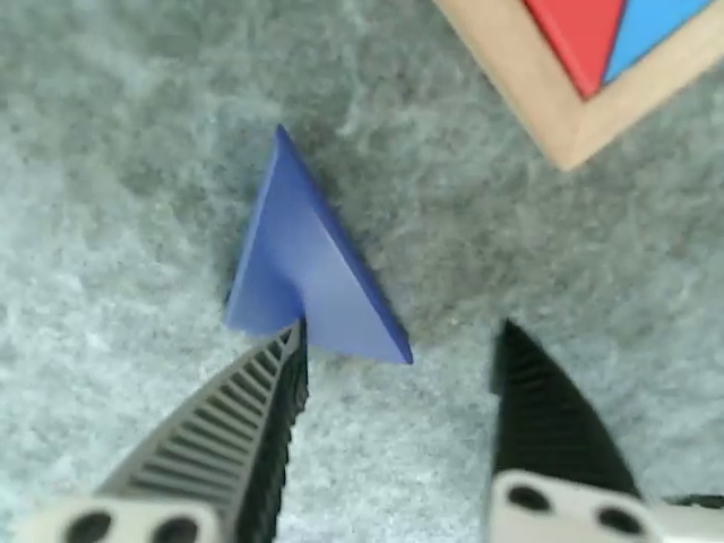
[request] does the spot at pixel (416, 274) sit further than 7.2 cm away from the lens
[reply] Yes.
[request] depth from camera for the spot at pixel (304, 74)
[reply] I'd estimate 8.8 cm.
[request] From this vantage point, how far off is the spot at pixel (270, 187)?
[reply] Around 9.6 cm.
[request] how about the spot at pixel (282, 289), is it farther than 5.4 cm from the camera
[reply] Yes.
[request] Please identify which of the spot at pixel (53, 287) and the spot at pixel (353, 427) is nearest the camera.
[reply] the spot at pixel (53, 287)
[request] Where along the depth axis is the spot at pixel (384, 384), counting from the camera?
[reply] About 13.2 cm from the camera.
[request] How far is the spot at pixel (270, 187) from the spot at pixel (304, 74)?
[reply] Close to 2.1 cm.
